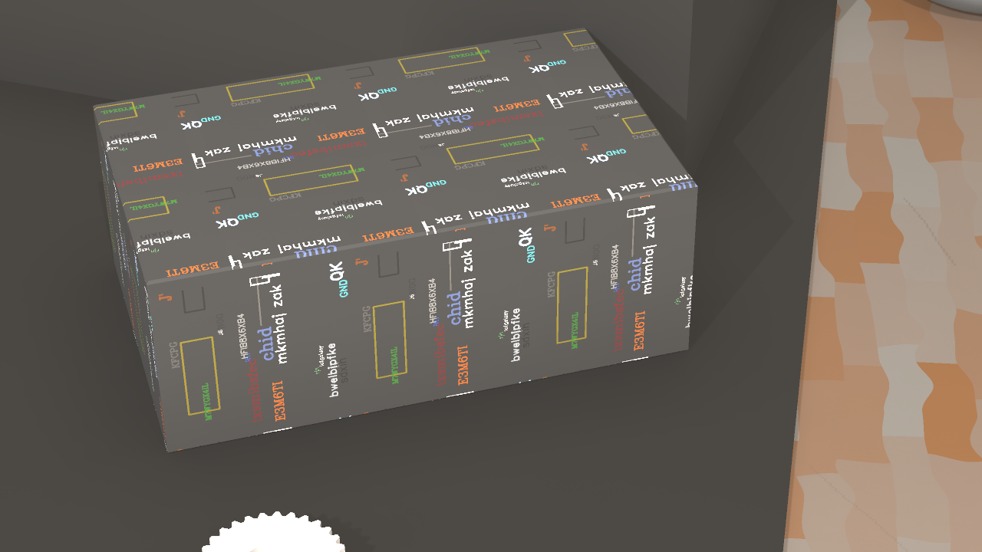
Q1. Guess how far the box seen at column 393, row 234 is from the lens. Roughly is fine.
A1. Maybe 61 cm.

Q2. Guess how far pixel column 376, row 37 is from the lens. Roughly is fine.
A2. Maybe 74 cm.

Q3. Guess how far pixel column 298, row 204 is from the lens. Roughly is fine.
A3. Maybe 62 cm.

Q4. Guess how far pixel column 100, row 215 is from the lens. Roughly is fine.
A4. Maybe 73 cm.

